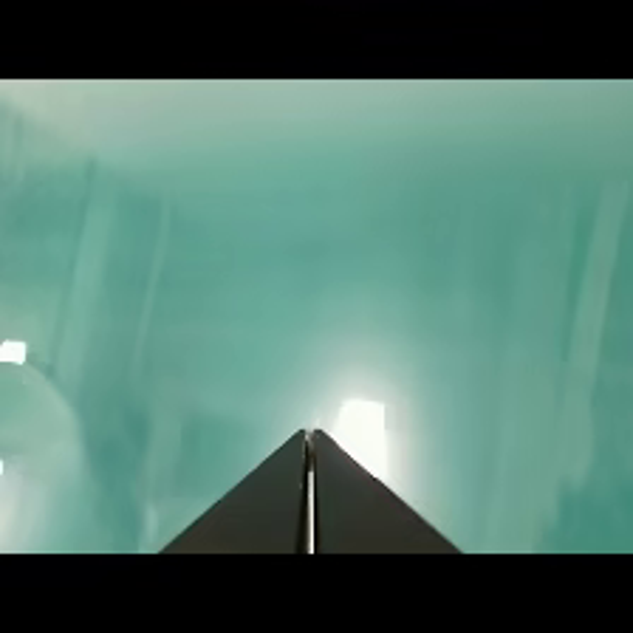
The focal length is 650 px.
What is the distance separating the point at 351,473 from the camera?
0.460 ft
